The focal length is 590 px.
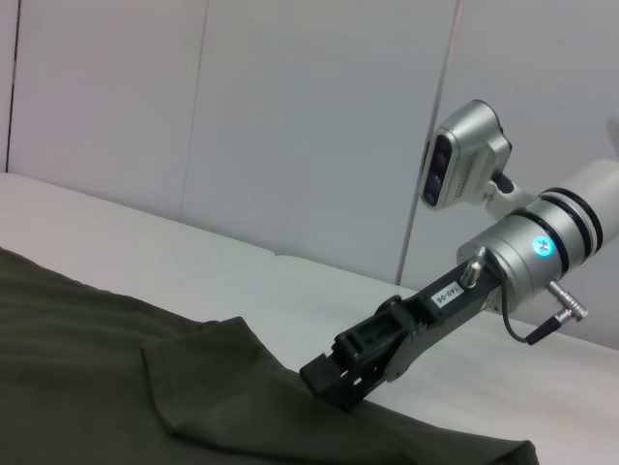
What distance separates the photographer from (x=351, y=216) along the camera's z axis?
874 mm

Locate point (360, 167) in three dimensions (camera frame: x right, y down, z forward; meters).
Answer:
(0.083, -0.101, 0.857)

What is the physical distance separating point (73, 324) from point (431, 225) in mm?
507

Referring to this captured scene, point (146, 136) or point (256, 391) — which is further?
point (146, 136)

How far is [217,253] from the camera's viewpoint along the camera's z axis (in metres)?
0.836

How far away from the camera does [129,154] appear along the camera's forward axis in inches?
40.35

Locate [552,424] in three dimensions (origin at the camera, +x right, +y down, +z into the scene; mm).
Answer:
(203, 153, 483)

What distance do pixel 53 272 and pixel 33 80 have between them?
624 millimetres

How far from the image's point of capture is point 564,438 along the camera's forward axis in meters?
0.463

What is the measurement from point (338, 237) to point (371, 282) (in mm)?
93

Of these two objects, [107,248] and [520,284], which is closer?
[520,284]

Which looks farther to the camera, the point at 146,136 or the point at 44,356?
the point at 146,136

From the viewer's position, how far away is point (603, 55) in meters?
0.715

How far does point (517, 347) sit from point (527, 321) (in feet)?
0.427

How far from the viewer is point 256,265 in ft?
2.658

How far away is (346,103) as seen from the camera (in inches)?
33.58

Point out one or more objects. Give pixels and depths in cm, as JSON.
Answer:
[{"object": "pale panelled wall", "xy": [291, 116], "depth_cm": 89.4}, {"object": "raised fabric", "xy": [98, 368], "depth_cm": 41.4}]

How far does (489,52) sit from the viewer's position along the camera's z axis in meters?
0.764
